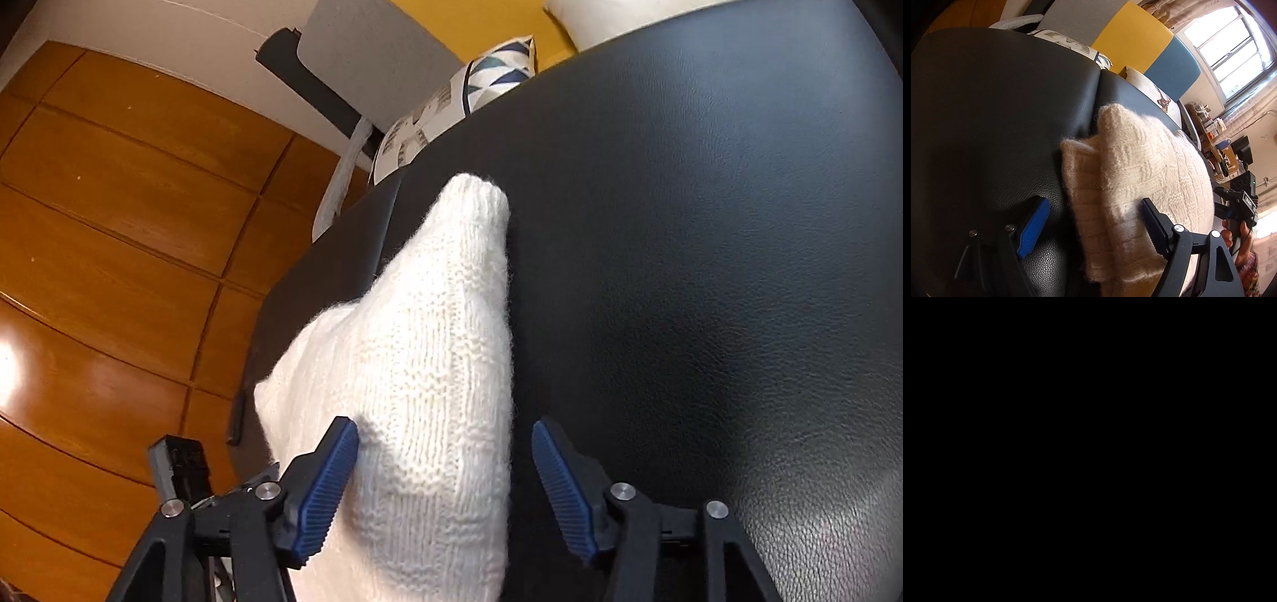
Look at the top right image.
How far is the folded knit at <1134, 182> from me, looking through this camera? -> Roughly 5.1 inches from the viewpoint.
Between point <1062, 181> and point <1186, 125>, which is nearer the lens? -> Should be point <1062, 181>.
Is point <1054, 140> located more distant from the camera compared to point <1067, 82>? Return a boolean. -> false
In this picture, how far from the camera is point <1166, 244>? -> It's 2.8 inches away.
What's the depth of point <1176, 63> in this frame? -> Depth: 25.8 inches.
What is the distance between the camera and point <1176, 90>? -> Looks like 31.9 inches.
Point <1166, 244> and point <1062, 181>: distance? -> They're about 4.9 inches apart.
